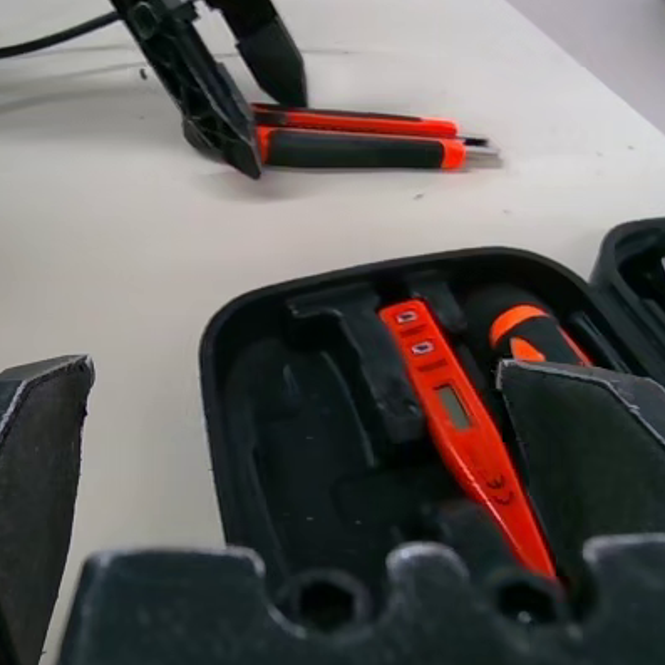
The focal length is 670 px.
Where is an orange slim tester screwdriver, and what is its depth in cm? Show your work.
Pixel: (453, 436)
Edges: (440, 456), (496, 429)
Size in pixels = sqrt((496 - 440)**2 + (456 - 429)**2) = 62 px
Physical size ~ 1.9 cm
Depth = focal length * physical size / size in pixels = 670 * 1.9 / 62 = 20.5 cm
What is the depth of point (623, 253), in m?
0.248
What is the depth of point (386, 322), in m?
0.225
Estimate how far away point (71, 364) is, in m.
0.095
